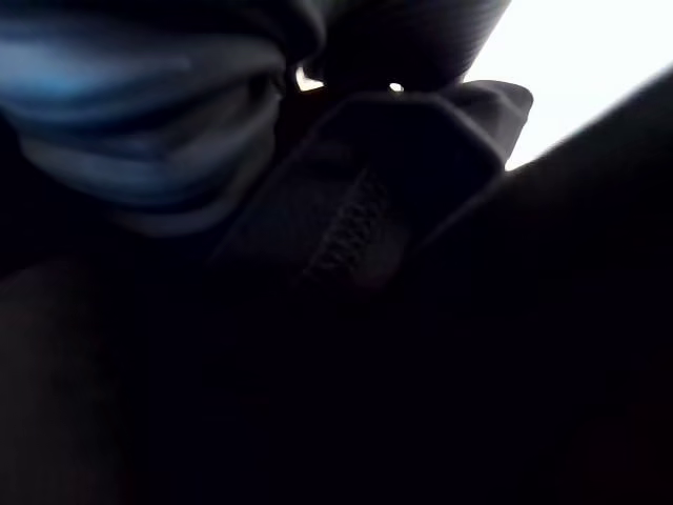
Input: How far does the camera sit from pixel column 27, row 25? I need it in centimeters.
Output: 6.0 centimeters.
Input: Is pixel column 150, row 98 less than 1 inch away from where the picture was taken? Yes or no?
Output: No
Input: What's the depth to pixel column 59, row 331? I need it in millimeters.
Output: 80 millimeters from the camera.
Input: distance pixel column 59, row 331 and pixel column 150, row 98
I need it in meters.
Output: 0.058 meters or so.
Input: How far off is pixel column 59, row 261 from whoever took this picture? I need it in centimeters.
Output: Roughly 8.8 centimeters.
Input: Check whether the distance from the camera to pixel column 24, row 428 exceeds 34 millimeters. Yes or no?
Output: Yes
